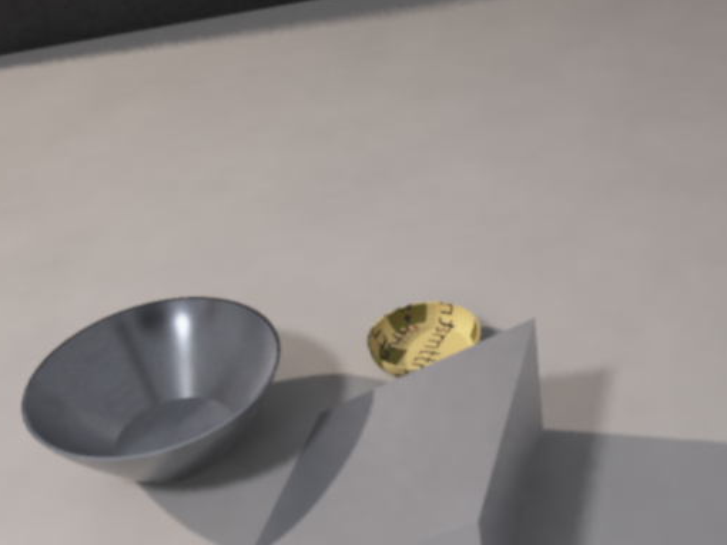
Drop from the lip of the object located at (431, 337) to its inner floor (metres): 0.010
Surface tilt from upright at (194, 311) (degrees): 28
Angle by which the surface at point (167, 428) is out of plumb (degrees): 90
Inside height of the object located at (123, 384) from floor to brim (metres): 0.036
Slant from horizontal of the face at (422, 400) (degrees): 30
